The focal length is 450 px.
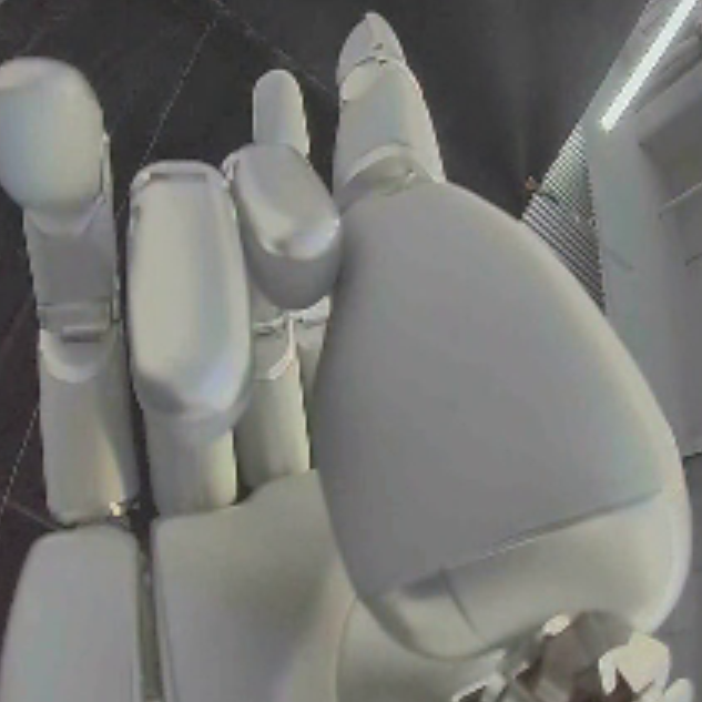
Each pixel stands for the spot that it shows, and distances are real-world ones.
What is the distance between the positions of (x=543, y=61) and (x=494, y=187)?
31.2cm

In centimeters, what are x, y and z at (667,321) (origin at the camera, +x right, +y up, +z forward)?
(157.1, 3.4, 193.1)

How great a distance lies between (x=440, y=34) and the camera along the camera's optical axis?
878mm

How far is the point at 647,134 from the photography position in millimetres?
2543

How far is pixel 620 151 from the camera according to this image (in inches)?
84.80

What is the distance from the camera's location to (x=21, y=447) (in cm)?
62.0

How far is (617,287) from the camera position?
1679 millimetres

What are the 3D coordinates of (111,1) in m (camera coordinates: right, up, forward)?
(-0.488, 0.511, 0.690)

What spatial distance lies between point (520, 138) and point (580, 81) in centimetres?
21.0

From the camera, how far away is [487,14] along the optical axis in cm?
85.7

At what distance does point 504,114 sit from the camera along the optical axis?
1028 millimetres

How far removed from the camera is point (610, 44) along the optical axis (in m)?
0.929

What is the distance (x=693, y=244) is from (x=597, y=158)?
3.275ft

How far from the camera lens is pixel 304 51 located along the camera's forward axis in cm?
88.3

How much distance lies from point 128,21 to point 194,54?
0.151m

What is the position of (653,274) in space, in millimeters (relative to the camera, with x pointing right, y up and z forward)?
(1537, 233, 1966)
